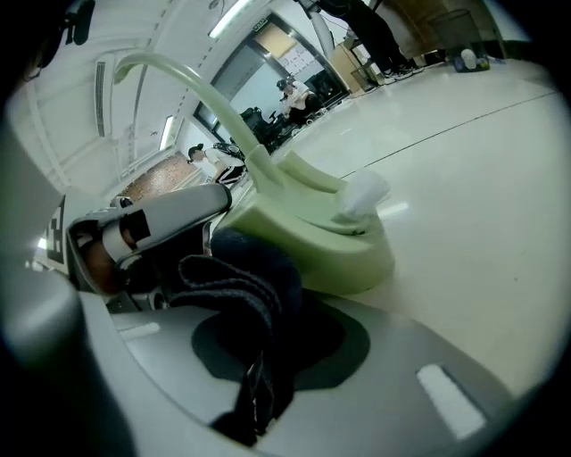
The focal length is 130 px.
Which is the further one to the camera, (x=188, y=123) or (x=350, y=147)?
(x=188, y=123)

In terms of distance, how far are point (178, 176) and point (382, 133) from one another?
16.708 ft

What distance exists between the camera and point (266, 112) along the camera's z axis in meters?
2.734

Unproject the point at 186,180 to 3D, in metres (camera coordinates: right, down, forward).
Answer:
(-1.550, -0.676, 1.772)

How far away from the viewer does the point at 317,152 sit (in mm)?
455

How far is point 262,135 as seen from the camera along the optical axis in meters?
2.269

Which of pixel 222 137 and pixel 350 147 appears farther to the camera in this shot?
pixel 222 137

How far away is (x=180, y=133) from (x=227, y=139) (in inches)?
66.81

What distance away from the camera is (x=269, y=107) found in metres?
2.638

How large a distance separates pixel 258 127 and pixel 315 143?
7.527ft

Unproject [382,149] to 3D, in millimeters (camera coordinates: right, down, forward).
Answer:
(172, -135, 195)

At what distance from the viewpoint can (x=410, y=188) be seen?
0.381ft

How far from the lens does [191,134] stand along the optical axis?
3157 mm

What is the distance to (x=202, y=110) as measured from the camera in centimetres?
282.7

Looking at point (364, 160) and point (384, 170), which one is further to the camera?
point (364, 160)

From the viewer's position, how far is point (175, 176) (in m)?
3.427

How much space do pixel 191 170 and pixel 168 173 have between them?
2.624ft

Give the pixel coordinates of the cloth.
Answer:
[236, 286]
